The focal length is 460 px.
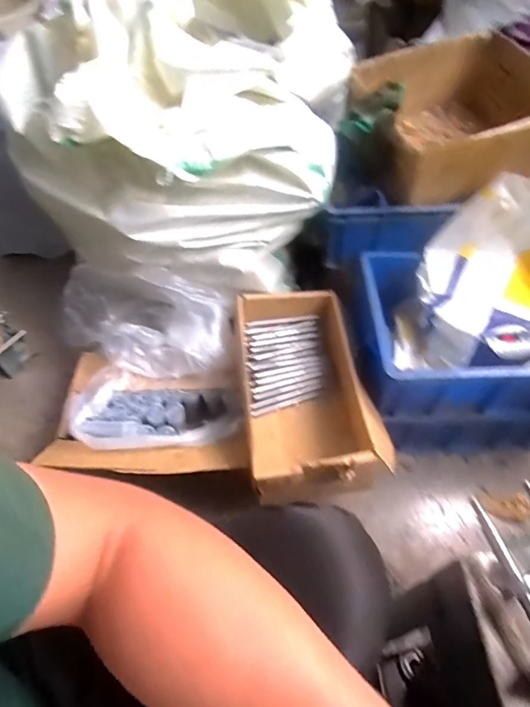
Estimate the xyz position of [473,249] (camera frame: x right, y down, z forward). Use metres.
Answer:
(0.393, -0.196, 0.842)

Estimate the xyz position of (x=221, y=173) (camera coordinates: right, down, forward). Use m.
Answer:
(-0.069, -0.289, 0.713)

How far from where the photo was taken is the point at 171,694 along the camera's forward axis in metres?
0.287

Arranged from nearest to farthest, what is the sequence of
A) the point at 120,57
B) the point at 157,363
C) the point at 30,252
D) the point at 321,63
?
1. the point at 120,57
2. the point at 321,63
3. the point at 157,363
4. the point at 30,252

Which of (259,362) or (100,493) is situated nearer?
(100,493)

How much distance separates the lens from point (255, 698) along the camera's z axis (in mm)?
276

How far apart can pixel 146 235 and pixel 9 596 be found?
2.042 feet

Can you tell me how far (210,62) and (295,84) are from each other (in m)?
0.195

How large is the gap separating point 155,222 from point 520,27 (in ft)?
2.868

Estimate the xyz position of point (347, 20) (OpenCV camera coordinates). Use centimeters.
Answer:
(21.6, -86.8, 113.3)

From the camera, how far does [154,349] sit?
0.892 metres

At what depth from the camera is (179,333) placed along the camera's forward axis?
2.969ft

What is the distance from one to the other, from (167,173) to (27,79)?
39.2 centimetres

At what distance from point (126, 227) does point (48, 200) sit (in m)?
0.166

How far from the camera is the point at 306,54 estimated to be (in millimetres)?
746

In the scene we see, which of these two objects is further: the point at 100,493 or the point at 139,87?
the point at 139,87

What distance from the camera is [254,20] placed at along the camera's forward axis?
909 millimetres

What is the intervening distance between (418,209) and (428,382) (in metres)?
0.314

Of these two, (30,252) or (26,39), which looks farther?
(30,252)

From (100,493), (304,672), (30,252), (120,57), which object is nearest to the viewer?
(304,672)

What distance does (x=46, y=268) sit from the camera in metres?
1.257

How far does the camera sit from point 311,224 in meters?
0.885

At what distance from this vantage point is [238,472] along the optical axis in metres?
0.736
